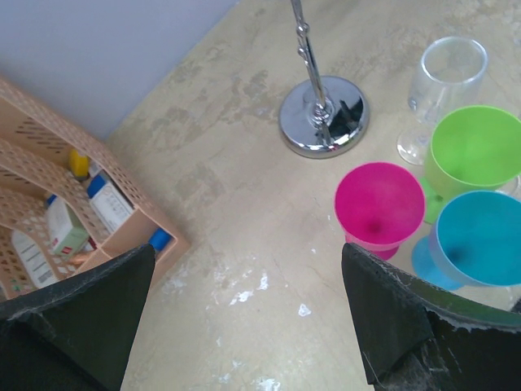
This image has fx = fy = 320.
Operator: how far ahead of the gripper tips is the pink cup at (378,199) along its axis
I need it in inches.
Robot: The pink cup at (378,199) is 6.5 in ahead.
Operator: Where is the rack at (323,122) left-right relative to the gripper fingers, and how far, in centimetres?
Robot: I'd say 10.5 cm right.
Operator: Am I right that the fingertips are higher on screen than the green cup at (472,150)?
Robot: No.
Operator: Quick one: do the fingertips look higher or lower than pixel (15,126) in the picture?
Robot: In the picture, the fingertips appear lower than pixel (15,126).
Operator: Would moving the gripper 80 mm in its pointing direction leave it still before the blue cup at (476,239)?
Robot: Yes
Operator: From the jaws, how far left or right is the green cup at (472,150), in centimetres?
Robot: Probably 24.1 cm right.
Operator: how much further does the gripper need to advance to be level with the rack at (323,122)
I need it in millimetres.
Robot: 347 mm in the pointing direction.
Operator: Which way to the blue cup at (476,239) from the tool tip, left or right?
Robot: Right, judging by the image.
